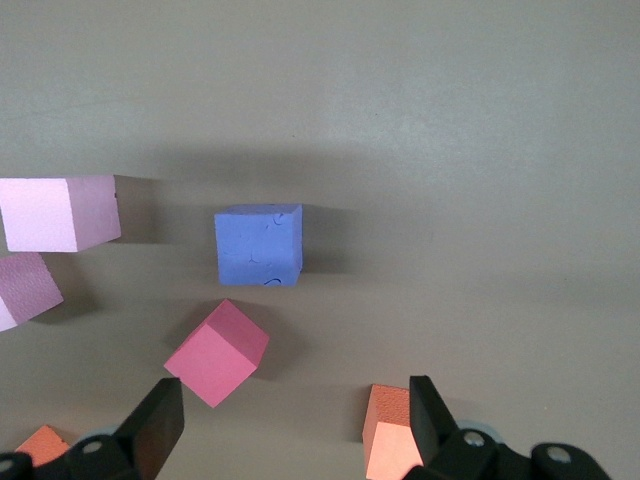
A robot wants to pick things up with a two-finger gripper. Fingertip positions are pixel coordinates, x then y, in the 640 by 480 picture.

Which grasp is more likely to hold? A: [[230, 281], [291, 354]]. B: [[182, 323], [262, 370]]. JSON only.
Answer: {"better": "B", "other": "misses"}

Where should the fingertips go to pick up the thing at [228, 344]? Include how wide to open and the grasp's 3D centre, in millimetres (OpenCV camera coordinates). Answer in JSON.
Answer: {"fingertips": [[187, 321], [252, 377]], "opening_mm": 81, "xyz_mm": [-95, 101, 361]}

